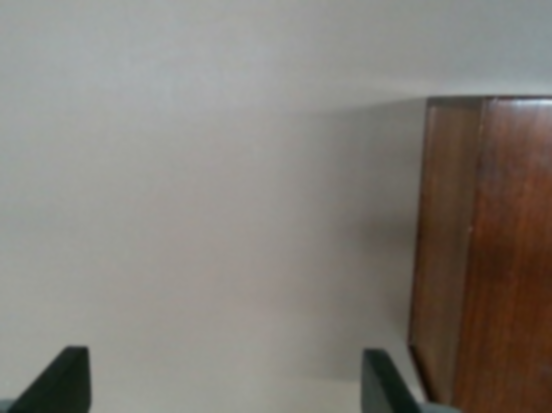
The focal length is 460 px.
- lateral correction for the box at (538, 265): right
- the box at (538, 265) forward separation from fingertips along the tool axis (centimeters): 23
